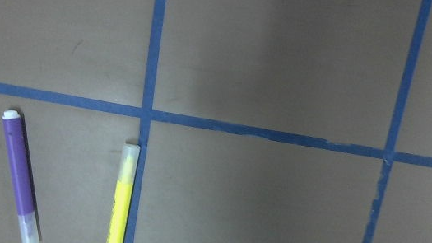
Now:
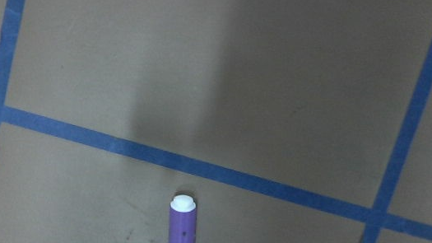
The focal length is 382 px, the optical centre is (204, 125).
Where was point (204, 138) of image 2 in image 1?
[20, 71]
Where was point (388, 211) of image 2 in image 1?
[153, 107]
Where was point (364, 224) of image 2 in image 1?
[139, 119]
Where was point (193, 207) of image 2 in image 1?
[17, 116]
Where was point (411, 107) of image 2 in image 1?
[152, 35]
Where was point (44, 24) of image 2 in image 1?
out of view
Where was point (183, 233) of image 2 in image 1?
[9, 133]
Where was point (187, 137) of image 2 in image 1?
[9, 71]
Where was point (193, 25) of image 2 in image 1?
out of view
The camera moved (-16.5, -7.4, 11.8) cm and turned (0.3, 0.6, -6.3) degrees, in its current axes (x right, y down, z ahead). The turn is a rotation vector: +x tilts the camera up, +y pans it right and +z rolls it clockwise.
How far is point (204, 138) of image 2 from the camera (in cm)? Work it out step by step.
Same point in image 1: (20, 71)
Lens distortion: small
With the camera's turn undone = (20, 71) rotated by (-0.3, -0.6, 6.3) degrees = (22, 53)
Disparity in x = 22 - 204 = -182 px
Pixels from centre = 22 - 204 = -182 px
Depth = (focal length * move right - pixels from centre * move ahead) / disparity = (382 * (-16.5) - (-182) * 11.8) / (-182) = (-6303 - (-2147.6)) / (-182) = -4155.4 / (-182) = 22.8 cm
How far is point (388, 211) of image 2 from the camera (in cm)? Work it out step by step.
Same point in image 1: (153, 107)
Lens distortion: small
With the camera's turn undone = (153, 107) rotated by (-0.3, -0.6, 6.3) degrees = (151, 103)
Disparity in x = 151 - 388 = -237 px
Pixels from centre = 151 - 204 = -53 px
Depth = (focal length * move right - pixels from centre * move ahead) / disparity = (382 * (-16.5) - (-53) * 11.8) / (-237) = (-6303 - (-625.4)) / (-237) = -5677.6 / (-237) = 24.0 cm
